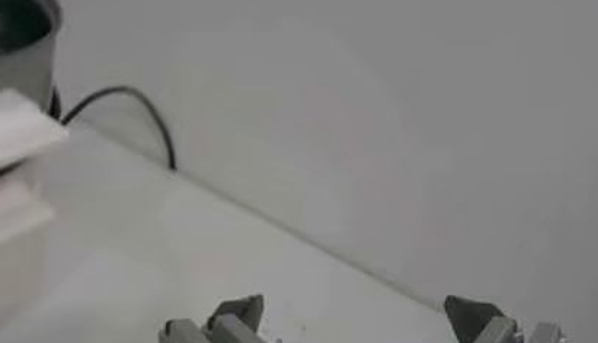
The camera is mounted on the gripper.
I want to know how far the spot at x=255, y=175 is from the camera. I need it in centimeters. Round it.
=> 56cm.
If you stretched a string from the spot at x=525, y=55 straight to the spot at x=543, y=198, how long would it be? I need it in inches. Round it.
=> 5in.
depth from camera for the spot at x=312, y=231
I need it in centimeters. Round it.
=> 55cm.
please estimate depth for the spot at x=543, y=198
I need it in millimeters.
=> 421mm.
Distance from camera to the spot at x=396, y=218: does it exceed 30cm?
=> Yep.
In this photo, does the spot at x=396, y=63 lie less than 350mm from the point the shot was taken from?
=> Nope.
